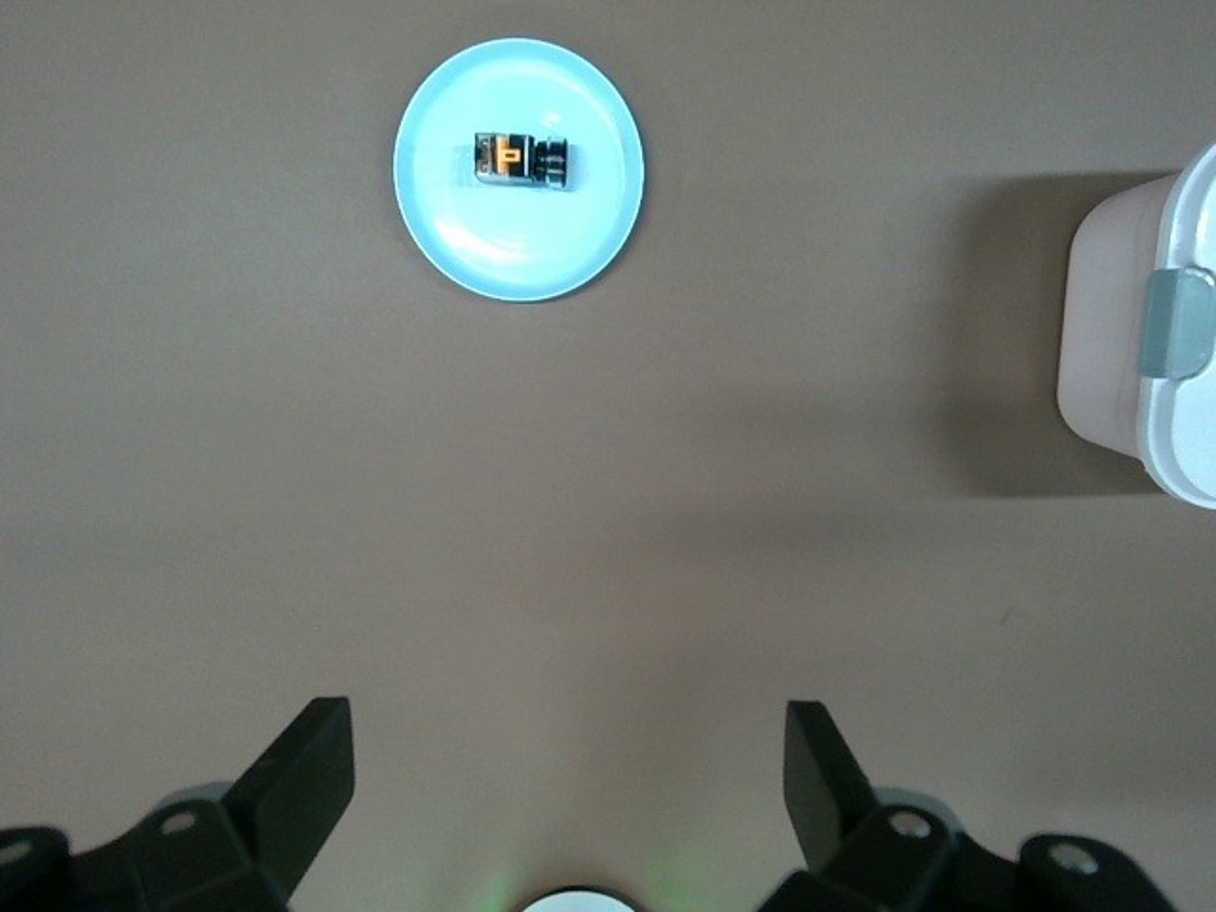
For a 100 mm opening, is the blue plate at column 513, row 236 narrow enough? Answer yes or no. No.
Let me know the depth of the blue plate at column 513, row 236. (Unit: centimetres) Approximately 56.8 cm.
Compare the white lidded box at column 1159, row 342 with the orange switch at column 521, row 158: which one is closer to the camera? That would be the white lidded box.
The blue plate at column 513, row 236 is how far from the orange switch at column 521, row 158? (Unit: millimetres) Close to 62 mm.
